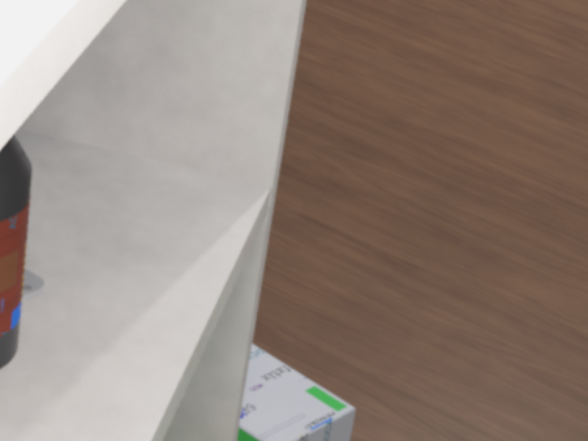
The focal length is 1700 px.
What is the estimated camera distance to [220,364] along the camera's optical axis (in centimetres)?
83.7

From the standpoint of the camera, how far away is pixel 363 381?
1.08 metres

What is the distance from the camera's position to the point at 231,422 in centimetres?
85.1

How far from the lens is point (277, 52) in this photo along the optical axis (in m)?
0.76

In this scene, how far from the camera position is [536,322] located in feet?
3.86

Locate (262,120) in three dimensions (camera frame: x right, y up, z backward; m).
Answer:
(-0.014, 0.045, -0.774)

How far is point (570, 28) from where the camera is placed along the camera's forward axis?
5.580 ft

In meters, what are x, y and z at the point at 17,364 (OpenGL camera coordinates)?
(-0.102, -0.053, -0.631)

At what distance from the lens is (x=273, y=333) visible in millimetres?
1115

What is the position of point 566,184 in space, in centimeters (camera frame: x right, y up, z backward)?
(22.2, 2.9, -137.9)

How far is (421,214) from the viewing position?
1295 mm

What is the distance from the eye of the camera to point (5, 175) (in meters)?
0.59
